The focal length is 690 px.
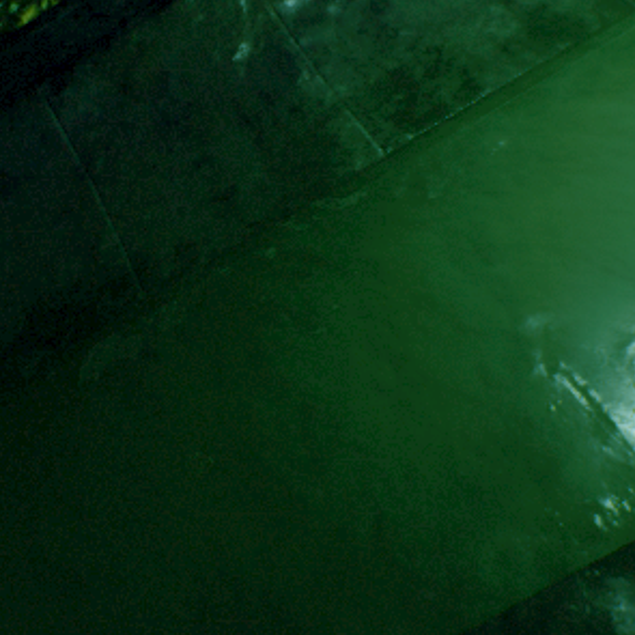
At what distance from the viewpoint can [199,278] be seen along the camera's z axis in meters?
3.15

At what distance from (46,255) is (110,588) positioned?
1.53 metres

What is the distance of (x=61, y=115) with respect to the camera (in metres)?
3.31

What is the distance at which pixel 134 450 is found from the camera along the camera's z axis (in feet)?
9.55

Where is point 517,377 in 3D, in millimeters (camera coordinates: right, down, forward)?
(688, 193, 2750)

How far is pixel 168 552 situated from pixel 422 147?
203 cm

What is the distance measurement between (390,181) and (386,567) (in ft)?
5.21

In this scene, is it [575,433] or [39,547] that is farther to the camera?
[39,547]

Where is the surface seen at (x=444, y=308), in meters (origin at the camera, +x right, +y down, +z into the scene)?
(0.47, -0.06, 2.91)

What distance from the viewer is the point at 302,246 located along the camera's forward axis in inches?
124

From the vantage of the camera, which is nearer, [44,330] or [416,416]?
[416,416]

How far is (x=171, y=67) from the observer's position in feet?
11.0

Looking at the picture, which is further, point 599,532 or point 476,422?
point 476,422

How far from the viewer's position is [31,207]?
10.8 feet

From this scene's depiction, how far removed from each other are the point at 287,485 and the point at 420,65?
198cm

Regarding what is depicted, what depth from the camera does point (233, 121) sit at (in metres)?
3.30

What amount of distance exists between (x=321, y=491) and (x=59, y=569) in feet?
3.62

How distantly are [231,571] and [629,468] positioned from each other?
1.39 metres

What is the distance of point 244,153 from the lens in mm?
3247

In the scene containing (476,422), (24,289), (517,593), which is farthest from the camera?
(24,289)

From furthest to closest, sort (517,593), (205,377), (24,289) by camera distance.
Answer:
(24,289) → (205,377) → (517,593)

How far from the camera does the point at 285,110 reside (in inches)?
129

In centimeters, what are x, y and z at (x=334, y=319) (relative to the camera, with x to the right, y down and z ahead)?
(5, -1, 298)
